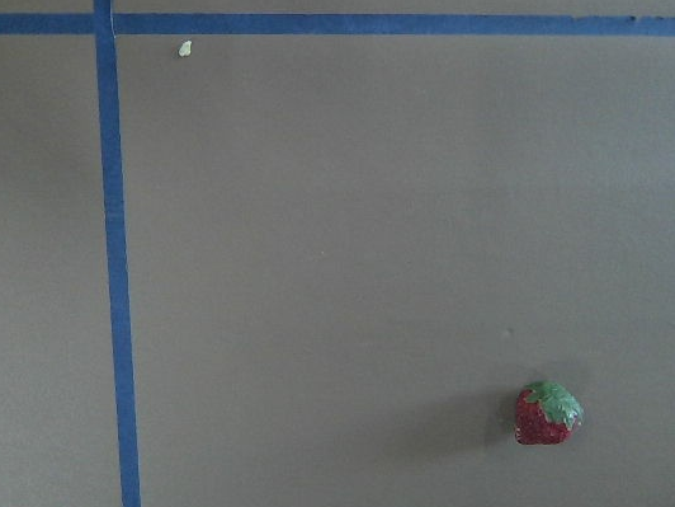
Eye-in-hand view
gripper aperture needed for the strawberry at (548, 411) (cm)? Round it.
3
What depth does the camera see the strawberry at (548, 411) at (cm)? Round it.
30
